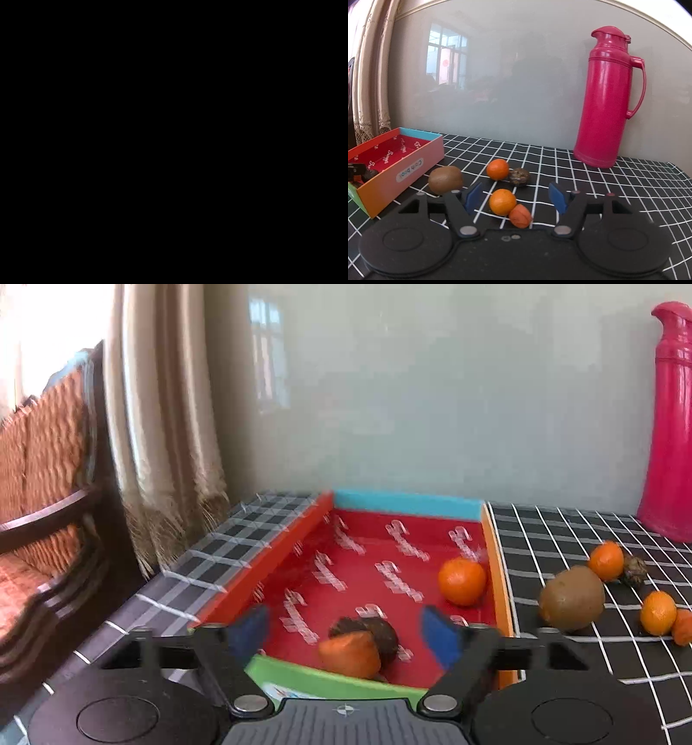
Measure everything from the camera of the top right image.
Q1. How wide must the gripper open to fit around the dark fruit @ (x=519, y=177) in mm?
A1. 40 millimeters.

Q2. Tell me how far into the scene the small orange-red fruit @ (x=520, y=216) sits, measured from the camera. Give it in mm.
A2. 197 millimeters.

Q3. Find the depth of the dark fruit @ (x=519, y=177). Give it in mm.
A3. 293 millimeters.

